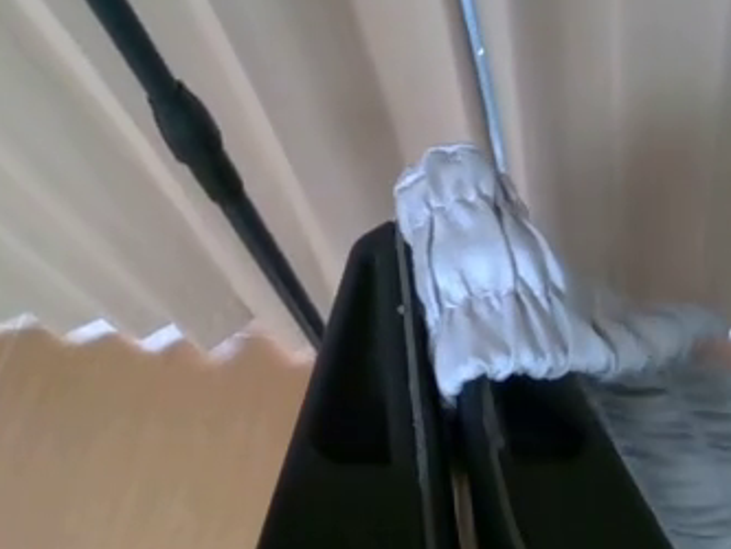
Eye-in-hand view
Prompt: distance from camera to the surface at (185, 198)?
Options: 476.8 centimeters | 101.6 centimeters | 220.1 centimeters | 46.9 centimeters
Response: 101.6 centimeters

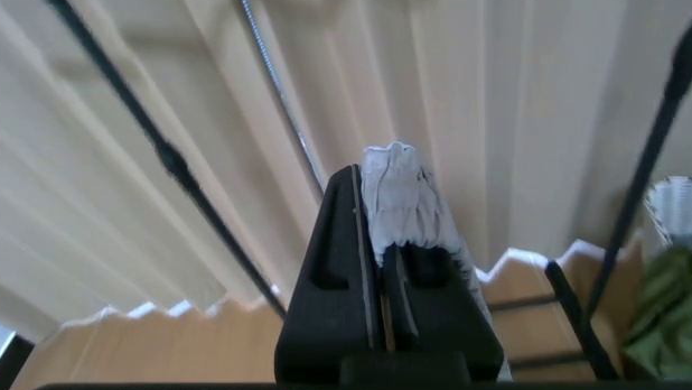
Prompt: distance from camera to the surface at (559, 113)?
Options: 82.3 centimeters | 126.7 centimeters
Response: 82.3 centimeters

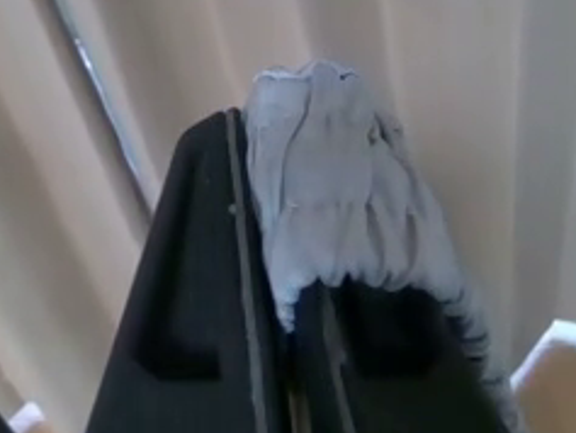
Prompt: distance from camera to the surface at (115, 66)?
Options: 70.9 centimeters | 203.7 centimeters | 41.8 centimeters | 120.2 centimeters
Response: 70.9 centimeters

